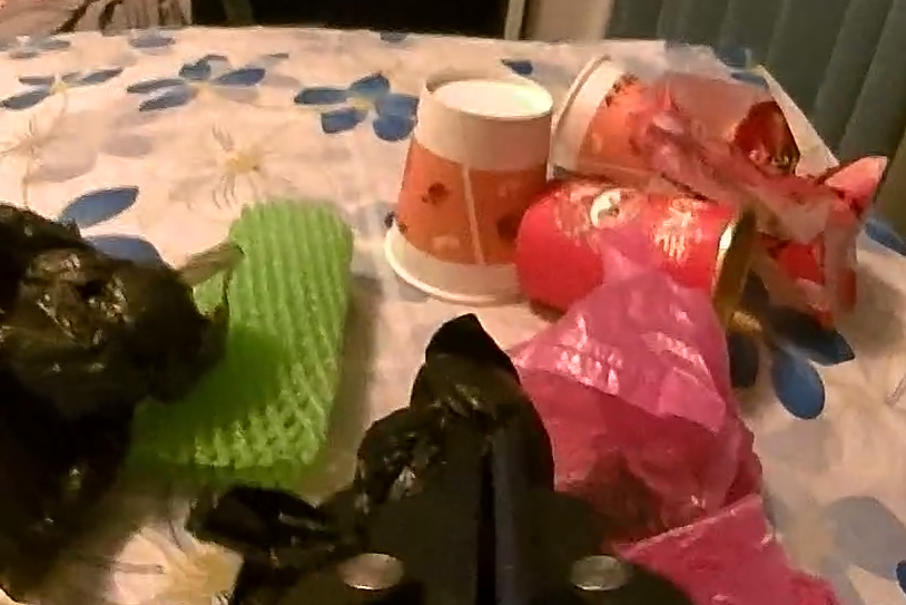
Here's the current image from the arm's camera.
Planning a pinch grasp on the red paper cup near (480, 149): how wide is it?
[A] 0.214 m [B] 0.053 m [C] 0.106 m
-> [B]
Depth to the red paper cup near (480, 149), please.
[A] 0.500 m [B] 0.253 m
-> [B]
How big is the red paper cup near (480, 149) along its longest side?
[A] 0.096 m [B] 0.048 m
-> [A]
